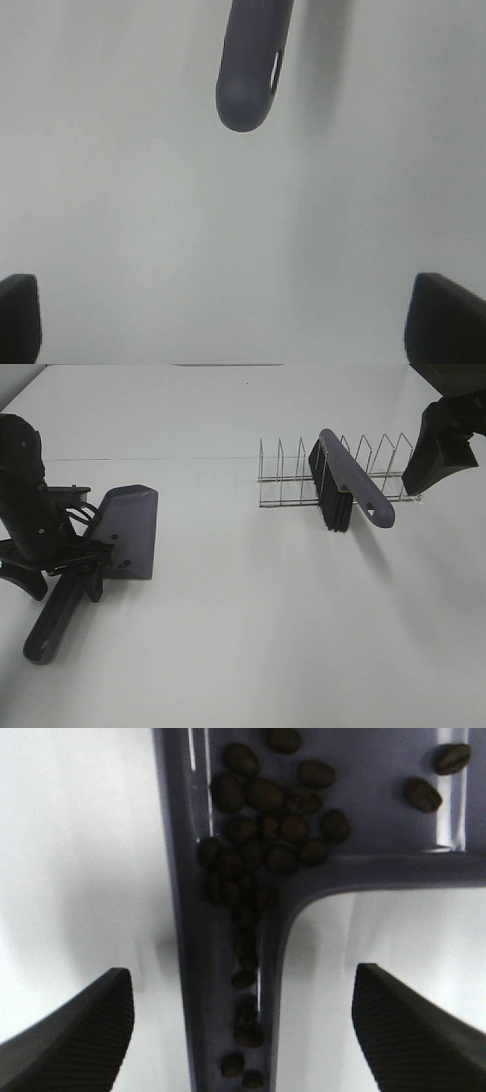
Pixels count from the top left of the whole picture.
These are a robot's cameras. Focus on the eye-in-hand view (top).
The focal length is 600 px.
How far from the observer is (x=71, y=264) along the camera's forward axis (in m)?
0.34

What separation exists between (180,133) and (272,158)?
55mm

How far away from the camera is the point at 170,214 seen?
1.116ft

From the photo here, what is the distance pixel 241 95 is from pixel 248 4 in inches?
1.51

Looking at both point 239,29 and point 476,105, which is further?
point 476,105

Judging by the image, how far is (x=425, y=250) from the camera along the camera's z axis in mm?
331

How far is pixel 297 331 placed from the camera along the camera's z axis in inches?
12.85

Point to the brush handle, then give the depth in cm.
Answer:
[254,51], 24.6 cm

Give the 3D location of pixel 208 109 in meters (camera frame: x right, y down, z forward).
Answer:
(-0.020, -0.042, 0.346)

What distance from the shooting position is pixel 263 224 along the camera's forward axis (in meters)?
0.34

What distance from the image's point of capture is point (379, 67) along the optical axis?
0.34m

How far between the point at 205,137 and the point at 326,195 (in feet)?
0.25

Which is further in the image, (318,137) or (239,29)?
(318,137)

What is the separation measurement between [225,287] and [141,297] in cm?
4.9

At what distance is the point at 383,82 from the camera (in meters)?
0.34

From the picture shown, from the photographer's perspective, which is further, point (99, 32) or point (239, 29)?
point (99, 32)

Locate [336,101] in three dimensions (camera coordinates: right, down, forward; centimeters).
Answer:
(5.3, -4.6, 34.3)

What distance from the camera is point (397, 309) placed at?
326 mm
